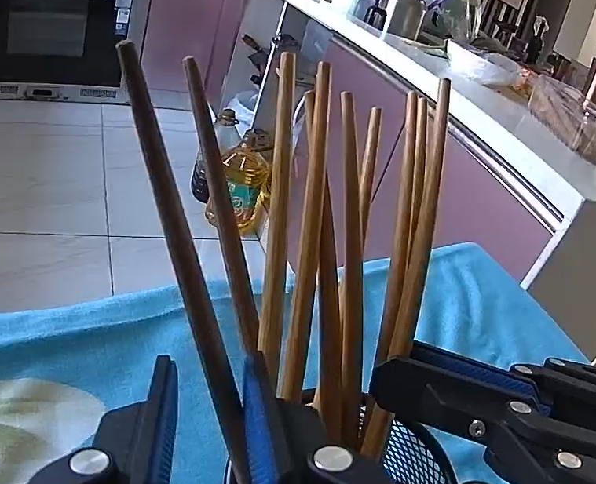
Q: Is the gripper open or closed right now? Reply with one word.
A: Open
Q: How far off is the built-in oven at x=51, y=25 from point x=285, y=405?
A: 87.7 in
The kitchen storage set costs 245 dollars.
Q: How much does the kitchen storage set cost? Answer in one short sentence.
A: The kitchen storage set costs 245 dollars.
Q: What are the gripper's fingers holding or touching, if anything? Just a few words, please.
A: Possibly a wooden chopstick
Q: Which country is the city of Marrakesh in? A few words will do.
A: Morocco
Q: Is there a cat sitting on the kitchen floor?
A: No, there is no cat on the floor.
